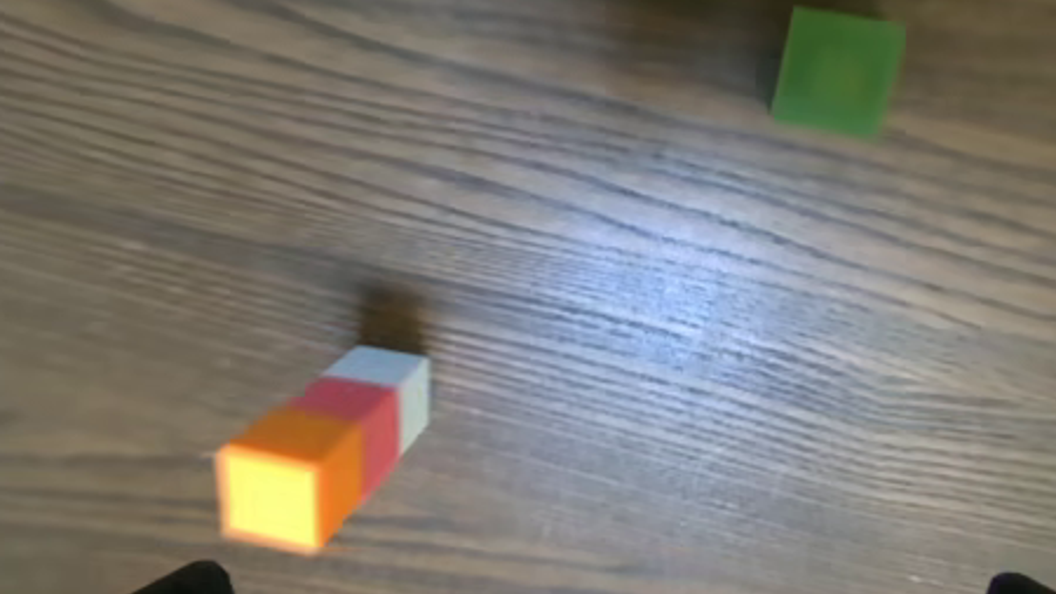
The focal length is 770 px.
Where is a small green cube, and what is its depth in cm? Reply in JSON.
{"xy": [836, 69], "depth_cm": 18.9}
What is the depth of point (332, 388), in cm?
23.1
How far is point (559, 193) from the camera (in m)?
0.23
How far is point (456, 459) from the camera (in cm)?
27.5
